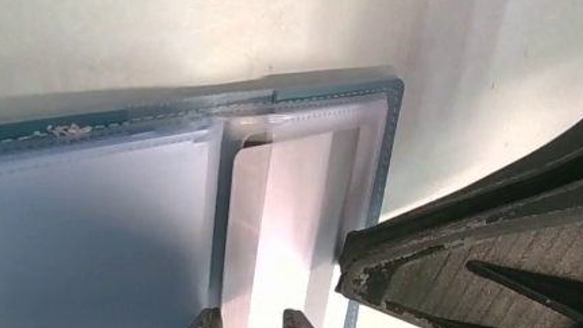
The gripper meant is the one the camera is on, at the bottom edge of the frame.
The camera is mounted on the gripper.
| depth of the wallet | 10.9 centimeters |
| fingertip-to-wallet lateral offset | 4.3 centimeters left |
